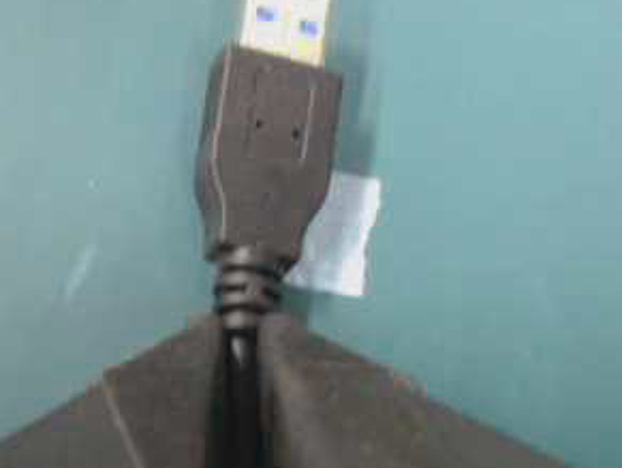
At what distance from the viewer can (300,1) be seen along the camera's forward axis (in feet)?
0.564

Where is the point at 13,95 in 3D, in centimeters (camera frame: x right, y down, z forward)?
(-3.4, -1.6, 15.6)

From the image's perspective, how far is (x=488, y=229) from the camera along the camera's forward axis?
0.158 meters

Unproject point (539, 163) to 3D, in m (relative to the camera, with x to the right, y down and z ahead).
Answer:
(0.026, -0.008, 0.162)

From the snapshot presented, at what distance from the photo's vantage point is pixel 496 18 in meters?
0.169

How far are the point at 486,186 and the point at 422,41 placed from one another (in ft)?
0.064

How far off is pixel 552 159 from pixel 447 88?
0.048 ft

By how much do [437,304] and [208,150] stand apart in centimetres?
3.2

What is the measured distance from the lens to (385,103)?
6.40 inches

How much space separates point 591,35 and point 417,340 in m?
0.045

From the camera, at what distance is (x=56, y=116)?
0.512ft

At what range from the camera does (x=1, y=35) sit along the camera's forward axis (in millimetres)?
159

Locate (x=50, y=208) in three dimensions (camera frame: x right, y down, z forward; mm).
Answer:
(-29, -3, 152)

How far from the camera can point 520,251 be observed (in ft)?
0.517

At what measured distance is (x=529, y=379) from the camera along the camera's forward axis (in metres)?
0.152

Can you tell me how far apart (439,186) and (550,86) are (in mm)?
19

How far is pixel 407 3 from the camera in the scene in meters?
0.168
